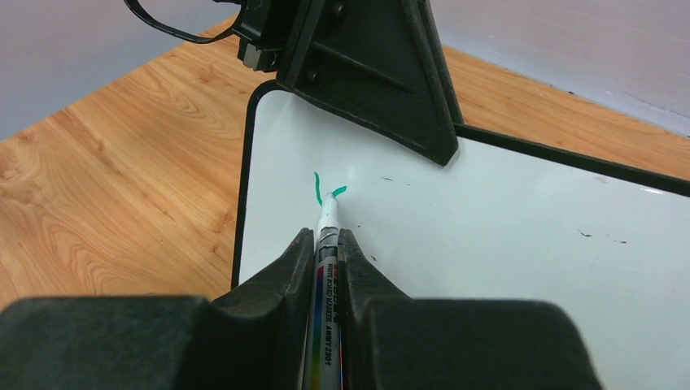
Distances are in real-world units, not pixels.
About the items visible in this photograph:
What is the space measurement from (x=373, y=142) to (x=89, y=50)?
0.539 metres

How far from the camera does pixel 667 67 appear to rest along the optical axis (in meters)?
0.402

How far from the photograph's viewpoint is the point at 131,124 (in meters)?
0.453

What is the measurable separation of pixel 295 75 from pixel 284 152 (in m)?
0.054

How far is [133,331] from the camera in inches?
1.26

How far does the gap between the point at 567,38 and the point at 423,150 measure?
0.425 meters

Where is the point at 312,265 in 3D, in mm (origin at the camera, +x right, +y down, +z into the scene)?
(-10, 25, 123)

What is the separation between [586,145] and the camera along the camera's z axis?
1.351 feet

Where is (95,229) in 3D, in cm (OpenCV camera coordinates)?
(-25.6, 3.8, 36.0)

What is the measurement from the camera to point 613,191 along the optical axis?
0.141 metres

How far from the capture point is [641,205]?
0.139 meters

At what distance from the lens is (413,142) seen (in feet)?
0.518

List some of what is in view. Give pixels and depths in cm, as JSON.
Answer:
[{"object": "short green stroke", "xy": [316, 188], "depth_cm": 19.2}, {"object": "marker", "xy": [324, 292], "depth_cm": 11.0}]

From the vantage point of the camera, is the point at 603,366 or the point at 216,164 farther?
the point at 216,164

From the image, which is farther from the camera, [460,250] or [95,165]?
[95,165]

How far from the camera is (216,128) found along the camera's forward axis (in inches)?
17.49

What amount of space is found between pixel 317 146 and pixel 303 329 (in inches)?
4.20

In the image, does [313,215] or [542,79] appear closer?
[313,215]
